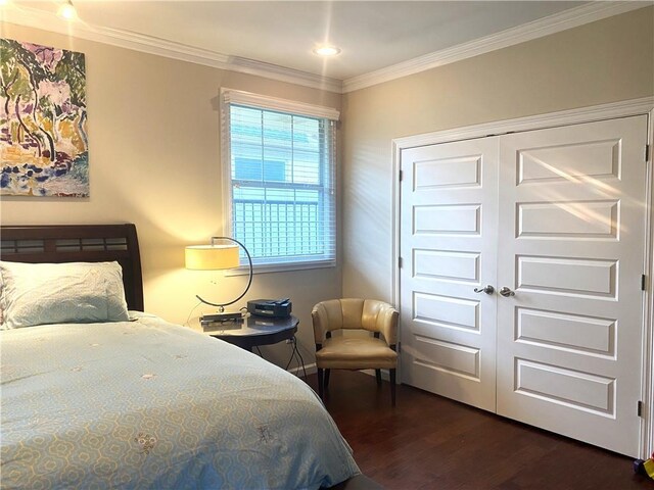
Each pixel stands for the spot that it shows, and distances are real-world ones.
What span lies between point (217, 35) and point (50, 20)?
0.99 metres

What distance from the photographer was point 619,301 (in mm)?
2762

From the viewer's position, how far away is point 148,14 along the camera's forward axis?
290cm

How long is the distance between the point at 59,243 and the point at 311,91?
237 centimetres

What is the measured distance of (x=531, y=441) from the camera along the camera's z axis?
299 centimetres

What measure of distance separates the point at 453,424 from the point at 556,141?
6.45 feet

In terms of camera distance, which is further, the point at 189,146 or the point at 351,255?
the point at 351,255

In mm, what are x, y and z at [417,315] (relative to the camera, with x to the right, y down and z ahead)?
(733, 575, 3891)

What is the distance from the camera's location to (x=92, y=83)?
121 inches

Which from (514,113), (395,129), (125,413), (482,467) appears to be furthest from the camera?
(395,129)

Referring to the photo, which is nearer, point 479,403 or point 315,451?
point 315,451

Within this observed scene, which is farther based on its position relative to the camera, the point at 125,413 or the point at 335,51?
the point at 335,51

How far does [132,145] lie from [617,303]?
3.19m

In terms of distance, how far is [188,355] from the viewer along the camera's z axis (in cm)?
191

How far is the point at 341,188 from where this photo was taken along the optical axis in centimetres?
446

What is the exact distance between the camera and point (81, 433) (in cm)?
124

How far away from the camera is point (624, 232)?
8.96 ft

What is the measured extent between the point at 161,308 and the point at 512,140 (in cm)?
268

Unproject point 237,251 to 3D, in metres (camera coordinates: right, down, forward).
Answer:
(-0.63, 0.05, 3.36)

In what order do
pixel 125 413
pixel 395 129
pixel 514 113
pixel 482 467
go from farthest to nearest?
pixel 395 129 > pixel 514 113 > pixel 482 467 > pixel 125 413

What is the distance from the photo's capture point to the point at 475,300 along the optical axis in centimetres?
347

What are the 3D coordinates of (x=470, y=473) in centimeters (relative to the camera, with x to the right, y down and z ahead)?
(78, 125, 262)

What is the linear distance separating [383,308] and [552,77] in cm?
198
